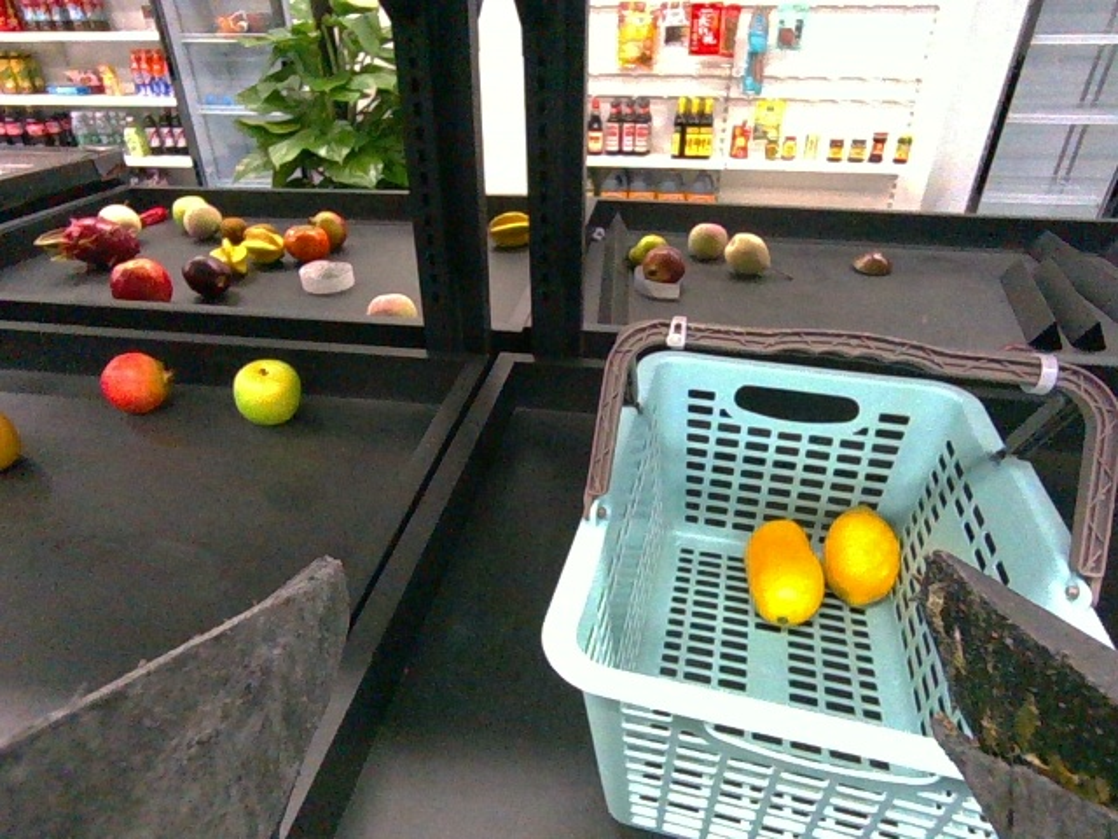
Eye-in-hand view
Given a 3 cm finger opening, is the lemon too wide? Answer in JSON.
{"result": true}
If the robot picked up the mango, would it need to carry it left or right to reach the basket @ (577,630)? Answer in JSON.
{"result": "left"}
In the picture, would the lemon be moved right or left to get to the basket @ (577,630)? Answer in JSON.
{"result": "left"}
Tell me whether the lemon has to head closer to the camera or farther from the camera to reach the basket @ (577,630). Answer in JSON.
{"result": "closer"}
